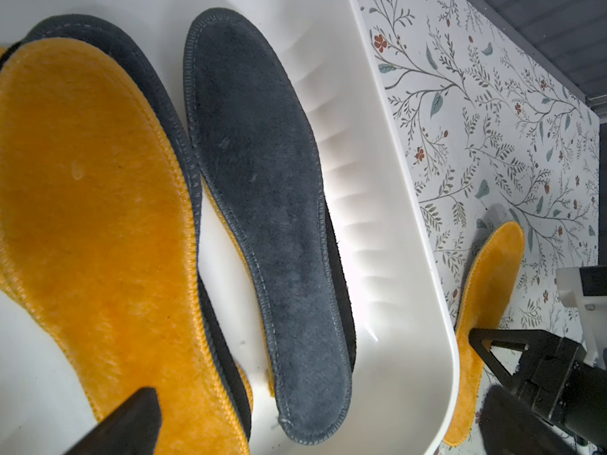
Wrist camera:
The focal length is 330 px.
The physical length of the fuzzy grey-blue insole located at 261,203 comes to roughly 10 in.
